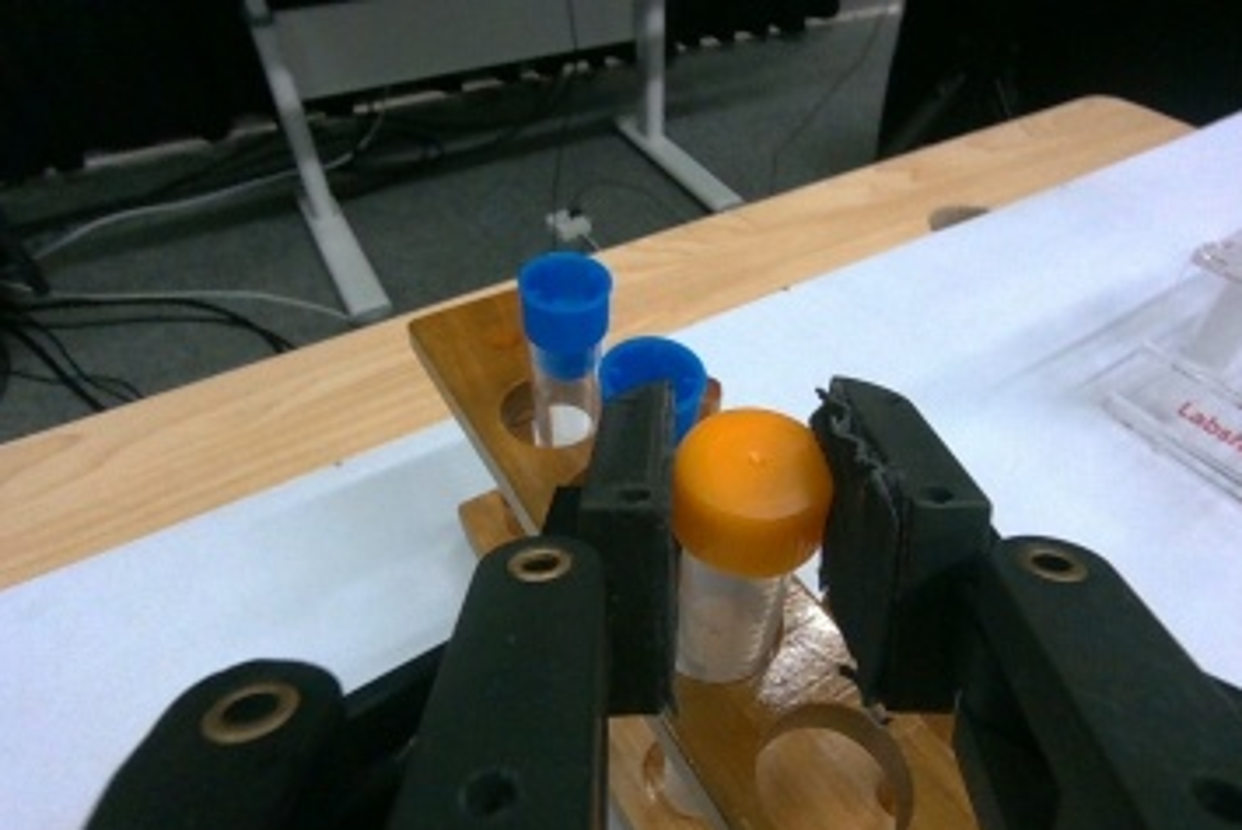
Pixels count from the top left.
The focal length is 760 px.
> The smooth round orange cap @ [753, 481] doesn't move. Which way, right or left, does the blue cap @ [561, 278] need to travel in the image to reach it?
Right
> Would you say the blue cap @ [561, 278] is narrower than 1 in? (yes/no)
Yes
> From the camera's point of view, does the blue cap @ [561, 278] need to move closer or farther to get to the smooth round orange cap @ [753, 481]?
Closer
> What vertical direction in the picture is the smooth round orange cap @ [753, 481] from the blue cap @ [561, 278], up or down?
Down
